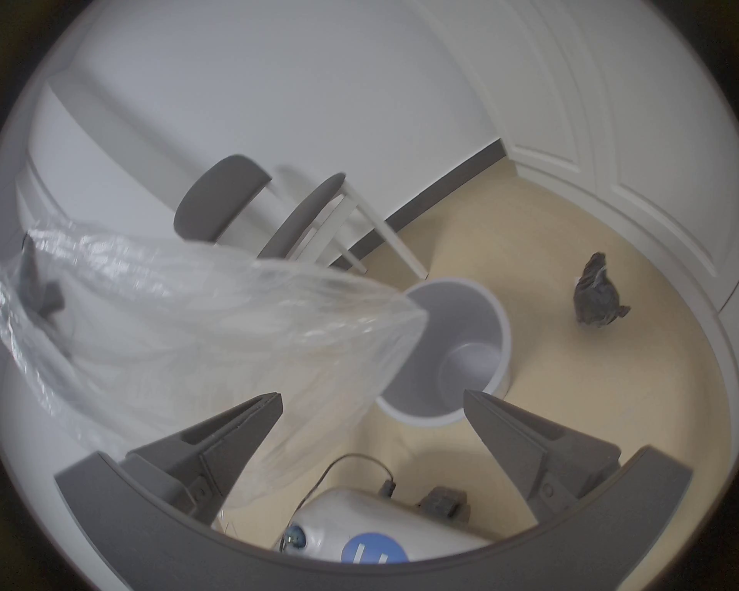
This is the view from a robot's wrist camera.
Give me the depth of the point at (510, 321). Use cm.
roughly 41.3 cm
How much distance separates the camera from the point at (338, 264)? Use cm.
roughly 109.7 cm
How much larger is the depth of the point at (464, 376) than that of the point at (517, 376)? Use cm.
roughly 8.2 cm
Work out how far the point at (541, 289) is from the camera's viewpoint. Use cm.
roughly 39.0 cm
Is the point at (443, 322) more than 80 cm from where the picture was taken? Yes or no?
no
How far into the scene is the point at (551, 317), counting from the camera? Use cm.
roughly 34.5 cm
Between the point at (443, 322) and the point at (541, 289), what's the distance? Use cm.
roughly 27.4 cm
